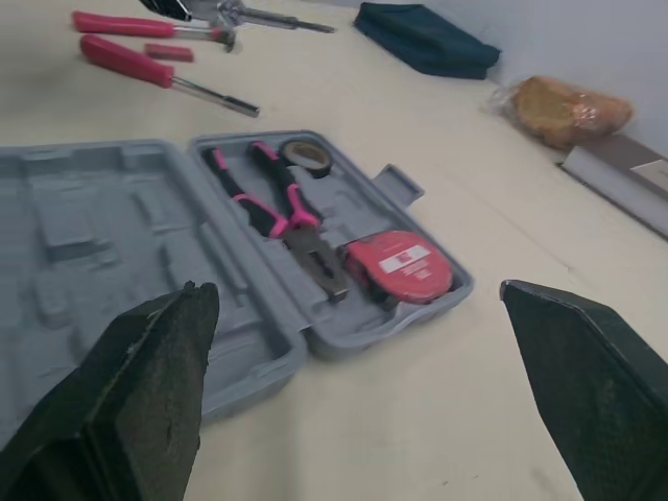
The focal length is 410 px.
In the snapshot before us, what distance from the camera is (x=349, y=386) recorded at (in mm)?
206

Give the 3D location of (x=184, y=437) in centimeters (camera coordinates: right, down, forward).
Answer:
(-2.8, 3.4, 7.3)

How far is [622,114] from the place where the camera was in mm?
567

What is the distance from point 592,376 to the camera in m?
0.067

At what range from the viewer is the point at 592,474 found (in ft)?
0.225

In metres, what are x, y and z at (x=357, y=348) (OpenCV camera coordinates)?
(0.010, 0.049, 0.206)

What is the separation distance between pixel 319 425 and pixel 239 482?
42 millimetres

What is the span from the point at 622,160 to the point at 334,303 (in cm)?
48.4

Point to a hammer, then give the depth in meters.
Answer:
(145, 26), 0.452 meters

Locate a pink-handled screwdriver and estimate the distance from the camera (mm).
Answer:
(157,72), 378 mm

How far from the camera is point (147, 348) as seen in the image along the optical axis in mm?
63

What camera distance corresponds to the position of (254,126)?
0.377 metres

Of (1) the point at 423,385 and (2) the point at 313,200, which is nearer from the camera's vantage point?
(1) the point at 423,385

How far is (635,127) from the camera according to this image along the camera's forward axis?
0.624 metres

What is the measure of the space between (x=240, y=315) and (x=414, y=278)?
10.4cm

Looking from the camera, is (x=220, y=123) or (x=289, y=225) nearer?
(x=289, y=225)

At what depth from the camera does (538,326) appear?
8.4 centimetres

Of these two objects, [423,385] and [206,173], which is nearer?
[423,385]
